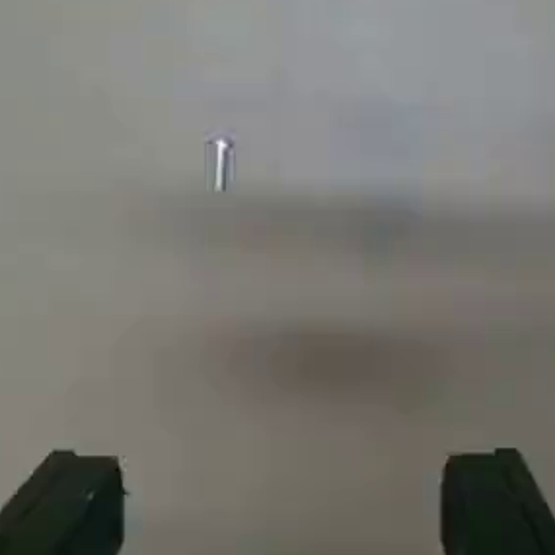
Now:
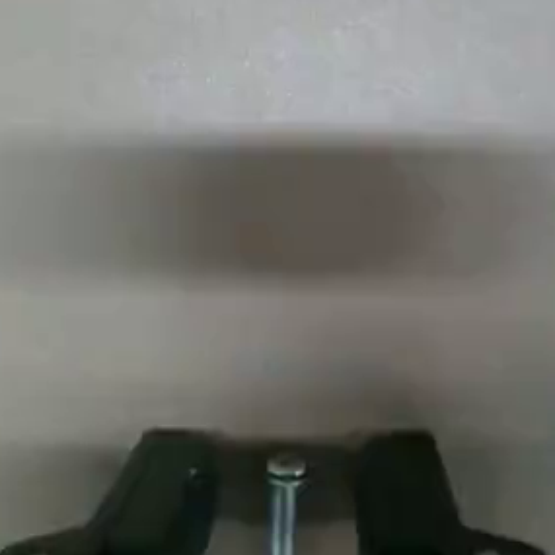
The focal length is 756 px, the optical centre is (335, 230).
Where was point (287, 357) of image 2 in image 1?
[223, 99]
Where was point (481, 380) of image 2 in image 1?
[298, 113]
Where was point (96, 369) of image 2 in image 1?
[147, 100]
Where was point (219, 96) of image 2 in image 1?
out of view
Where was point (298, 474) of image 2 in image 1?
[224, 142]
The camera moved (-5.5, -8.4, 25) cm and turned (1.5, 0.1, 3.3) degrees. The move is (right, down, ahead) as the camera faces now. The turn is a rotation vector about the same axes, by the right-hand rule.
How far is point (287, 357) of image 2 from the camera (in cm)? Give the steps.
Match in image 1: (223, 99)
Lens distortion: small
Without the rotation = (223, 99) rotated by (-1.5, -0.1, -3.3) degrees = (215, 126)
Disparity in y = 126 - 357 = -231 px
Pixels from centre = 126 - 230 = -104 px
Depth = (focal length * move down - pixels from centre * move ahead) / disparity = (756 * (-8.4) - (-104) * 25) / (-231) = (-6350.4 - (-2600)) / (-231) = -3750.4 / (-231) = 16.2 cm
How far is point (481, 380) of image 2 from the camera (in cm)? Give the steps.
Match in image 1: (298, 113)
Lens distortion: small
Without the rotation = (298, 113) rotated by (-1.5, -0.1, -3.3) degrees = (291, 136)
Disparity in y = 136 - 380 = -244 px
Pixels from centre = 136 - 230 = -94 px
Depth = (focal length * move down - pixels from centre * move ahead) / disparity = (756 * (-8.4) - (-94) * 25) / (-244) = (-6350.4 - (-2350)) / (-244) = -4000.4 / (-244) = 16.4 cm
